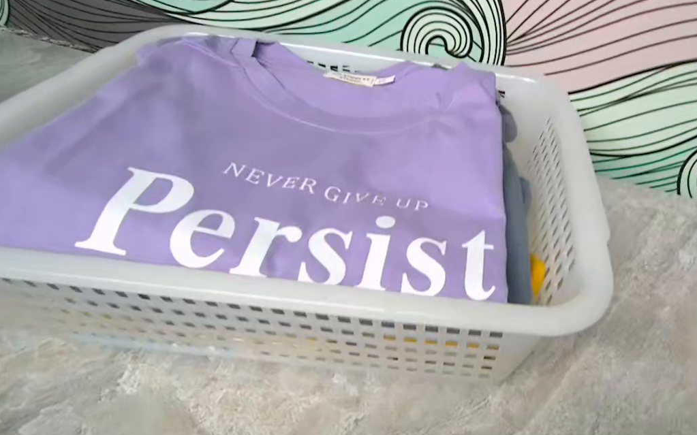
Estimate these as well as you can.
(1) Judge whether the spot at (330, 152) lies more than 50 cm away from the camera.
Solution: no
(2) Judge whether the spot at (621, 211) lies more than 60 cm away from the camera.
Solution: no
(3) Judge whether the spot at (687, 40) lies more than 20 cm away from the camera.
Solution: yes
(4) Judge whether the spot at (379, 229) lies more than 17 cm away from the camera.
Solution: yes
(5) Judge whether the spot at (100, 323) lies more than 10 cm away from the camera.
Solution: yes
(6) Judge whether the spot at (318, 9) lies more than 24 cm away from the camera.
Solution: yes
